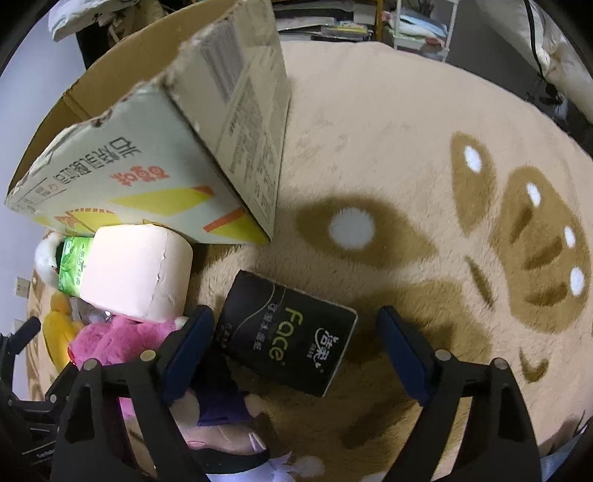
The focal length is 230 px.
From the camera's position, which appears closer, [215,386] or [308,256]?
[215,386]

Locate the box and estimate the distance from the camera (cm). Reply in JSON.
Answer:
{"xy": [148, 159], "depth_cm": 5.4}

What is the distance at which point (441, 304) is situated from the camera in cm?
11.3

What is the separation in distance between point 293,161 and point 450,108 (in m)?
0.176

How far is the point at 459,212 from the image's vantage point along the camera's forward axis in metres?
0.128

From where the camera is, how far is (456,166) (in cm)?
13.8

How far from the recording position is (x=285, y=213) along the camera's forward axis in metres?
0.145

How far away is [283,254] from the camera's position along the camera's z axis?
13.7 cm

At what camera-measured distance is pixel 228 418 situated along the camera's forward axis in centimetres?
9.0

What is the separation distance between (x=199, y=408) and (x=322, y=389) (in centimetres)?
6.2

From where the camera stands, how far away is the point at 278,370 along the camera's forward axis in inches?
3.86

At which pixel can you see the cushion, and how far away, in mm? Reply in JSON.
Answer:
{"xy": [136, 274], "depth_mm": 97}

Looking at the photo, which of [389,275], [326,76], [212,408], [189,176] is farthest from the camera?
[326,76]

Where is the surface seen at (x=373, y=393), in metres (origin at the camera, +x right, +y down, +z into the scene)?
(0.044, 0.083, 0.104)

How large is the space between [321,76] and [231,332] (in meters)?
0.246

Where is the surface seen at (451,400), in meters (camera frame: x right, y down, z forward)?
(0.048, 0.047, 0.046)

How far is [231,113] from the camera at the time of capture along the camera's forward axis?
0.214ft

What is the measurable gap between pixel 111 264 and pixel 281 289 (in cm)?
10.1

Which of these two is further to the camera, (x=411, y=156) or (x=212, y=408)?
(x=411, y=156)
